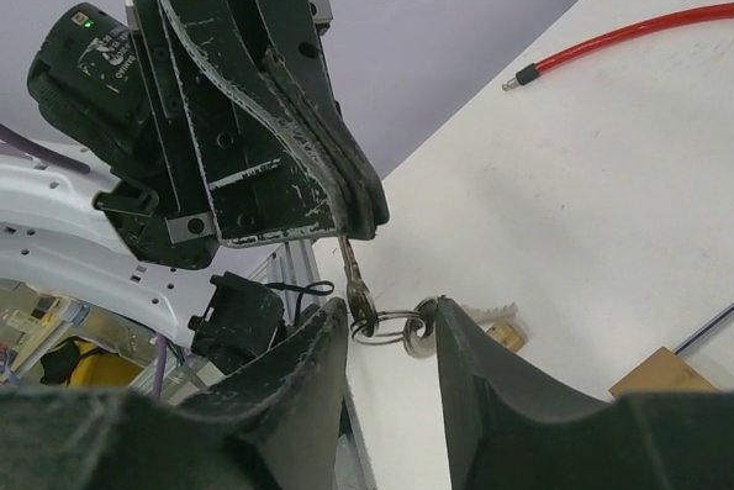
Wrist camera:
Q: Please say whether the small key at [358, 294] appears left or right of the padlock at [661, 372] in the photo.
A: left
Q: Quick one: is the small key at [358, 294] farther from the lens than the padlock at [661, 372], or closer?
A: closer
Q: As the frame is displayed, does the padlock at [661, 372] sit down or up from the small key at [358, 294]?
A: down
